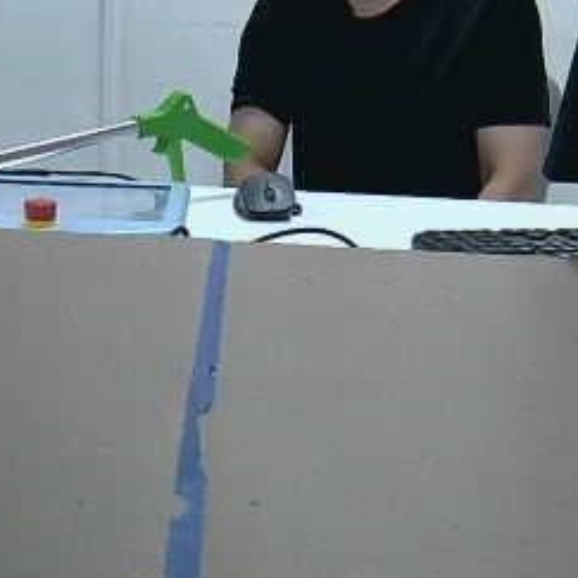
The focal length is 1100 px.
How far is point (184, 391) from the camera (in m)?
0.440
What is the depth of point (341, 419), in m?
0.423
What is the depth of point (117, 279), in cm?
58.0
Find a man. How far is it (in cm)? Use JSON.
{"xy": [398, 55], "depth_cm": 158.3}
